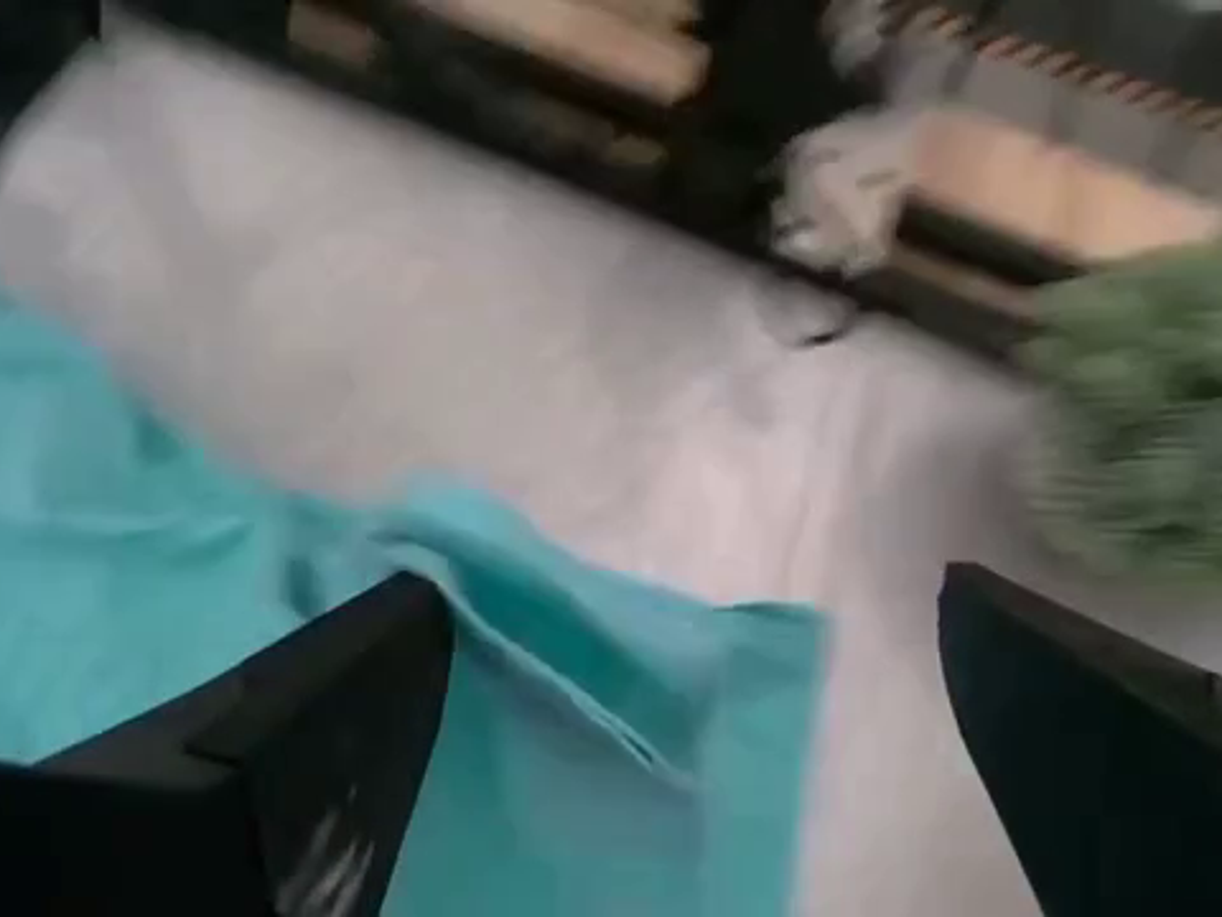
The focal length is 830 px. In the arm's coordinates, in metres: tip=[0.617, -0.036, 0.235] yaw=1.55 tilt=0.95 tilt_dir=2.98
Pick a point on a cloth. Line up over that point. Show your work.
Cloth: pixel (47, 564)
Where the gripper would land: (535, 836)
Offset right in the picture ≈ -0.182 m
Offset up in the picture ≈ 0.086 m
Picture right, in the arm's axes = (cos(yaw), sin(yaw)) = (cos(1.55), sin(1.55)) = (0.021, 1.000)
Picture up, in the arm's axes = (-sin(yaw), cos(yaw)) = (-1.000, 0.021)
Move = offset right · picture right + offset up · picture up = -0.182 · (0.021, 1.000) + 0.086 · (-1.000, 0.021) = (-0.090, -0.180) m
Goal = tip + move = (0.617, -0.036) + (-0.090, -0.180) = (0.527, -0.216) m
Length of the move = √((-0.090)² + (-0.180)²) = 0.201 m
Already lined up (within 0.02 m)? 0.201 ≥ 0.02, so no
